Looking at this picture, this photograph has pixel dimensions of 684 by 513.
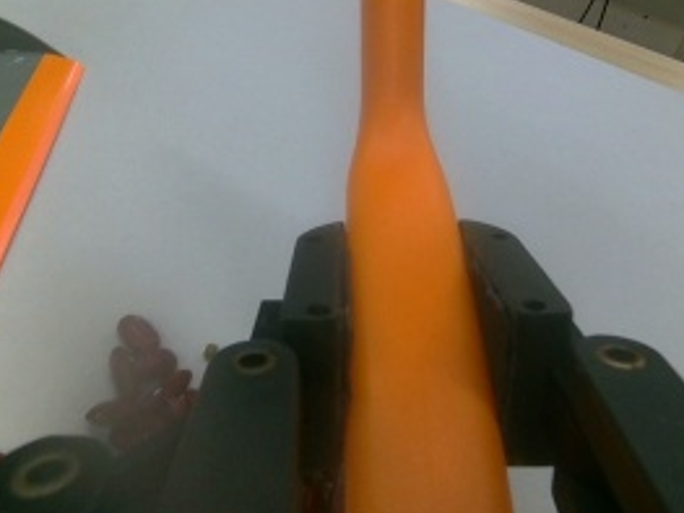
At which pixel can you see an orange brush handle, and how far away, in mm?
(407,316), 87 mm

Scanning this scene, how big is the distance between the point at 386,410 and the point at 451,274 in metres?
0.03

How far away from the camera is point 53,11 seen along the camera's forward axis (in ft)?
0.98

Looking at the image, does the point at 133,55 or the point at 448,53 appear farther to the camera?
the point at 448,53

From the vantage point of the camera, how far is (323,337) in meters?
0.08

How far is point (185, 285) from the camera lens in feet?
0.60

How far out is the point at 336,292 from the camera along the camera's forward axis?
8.5 cm

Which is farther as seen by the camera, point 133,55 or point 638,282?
point 133,55

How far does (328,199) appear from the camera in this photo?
8.60 inches

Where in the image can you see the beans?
(141,376)

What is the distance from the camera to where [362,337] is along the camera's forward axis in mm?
86

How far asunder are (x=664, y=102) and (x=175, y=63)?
26.1cm

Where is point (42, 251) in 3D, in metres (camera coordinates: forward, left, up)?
(0.185, 0.098, 0.002)

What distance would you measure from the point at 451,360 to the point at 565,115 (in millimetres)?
239

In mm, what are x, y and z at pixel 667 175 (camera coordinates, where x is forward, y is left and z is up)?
(255, -150, 37)

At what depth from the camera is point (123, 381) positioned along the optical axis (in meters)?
0.16

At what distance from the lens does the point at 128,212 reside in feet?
0.66

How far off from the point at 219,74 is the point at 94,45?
67 millimetres

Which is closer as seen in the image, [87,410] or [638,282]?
[87,410]
